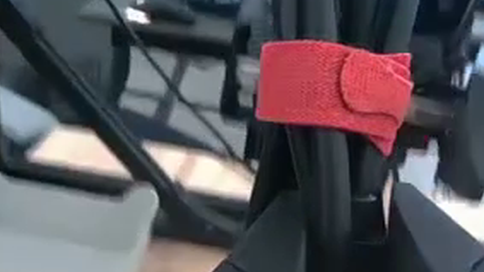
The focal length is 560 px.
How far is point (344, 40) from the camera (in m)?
0.10
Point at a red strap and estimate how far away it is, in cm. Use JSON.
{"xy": [330, 86], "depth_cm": 8.7}
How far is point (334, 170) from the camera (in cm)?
8.9
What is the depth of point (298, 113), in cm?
8.8
